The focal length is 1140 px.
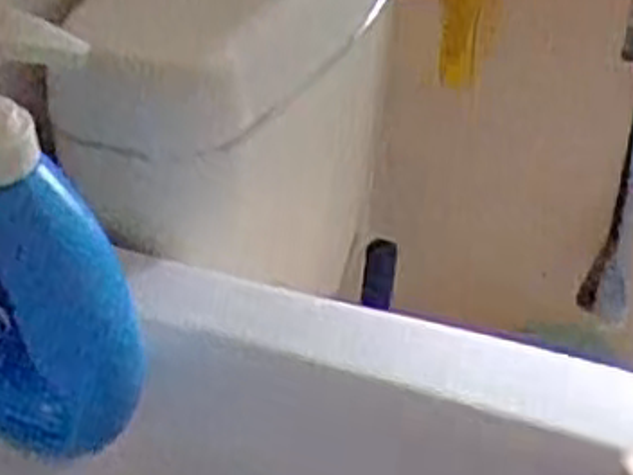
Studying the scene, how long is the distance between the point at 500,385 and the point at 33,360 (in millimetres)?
233

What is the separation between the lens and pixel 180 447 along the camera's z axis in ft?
2.06

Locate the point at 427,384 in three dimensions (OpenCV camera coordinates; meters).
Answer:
(0.057, 0.076, 0.587)

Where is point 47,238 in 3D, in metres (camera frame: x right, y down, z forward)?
(-0.112, 0.000, 0.472)

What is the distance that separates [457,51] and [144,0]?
55.4 cm

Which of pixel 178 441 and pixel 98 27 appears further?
pixel 98 27

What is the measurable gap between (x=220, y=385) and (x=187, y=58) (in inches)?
14.65

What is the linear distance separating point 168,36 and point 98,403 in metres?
0.41

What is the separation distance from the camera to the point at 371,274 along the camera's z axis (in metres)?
1.28

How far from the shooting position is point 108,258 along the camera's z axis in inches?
18.95

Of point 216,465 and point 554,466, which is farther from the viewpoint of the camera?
point 216,465

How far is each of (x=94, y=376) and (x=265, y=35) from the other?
440mm

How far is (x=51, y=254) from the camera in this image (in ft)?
1.56

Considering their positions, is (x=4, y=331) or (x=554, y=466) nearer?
(x=4, y=331)

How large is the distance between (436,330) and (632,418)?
10.8 centimetres

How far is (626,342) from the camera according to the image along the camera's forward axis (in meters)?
1.62

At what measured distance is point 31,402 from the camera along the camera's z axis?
51.5 cm

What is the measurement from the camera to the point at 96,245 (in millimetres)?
479

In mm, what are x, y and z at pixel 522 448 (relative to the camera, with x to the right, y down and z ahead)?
(100, 102, 551)

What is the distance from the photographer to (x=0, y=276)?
18.86 inches

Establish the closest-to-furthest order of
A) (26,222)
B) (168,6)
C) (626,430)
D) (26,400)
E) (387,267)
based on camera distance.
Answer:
(26,222)
(26,400)
(626,430)
(168,6)
(387,267)

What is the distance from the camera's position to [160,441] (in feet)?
2.06

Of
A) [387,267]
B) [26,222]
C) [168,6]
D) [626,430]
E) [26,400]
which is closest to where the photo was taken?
[26,222]
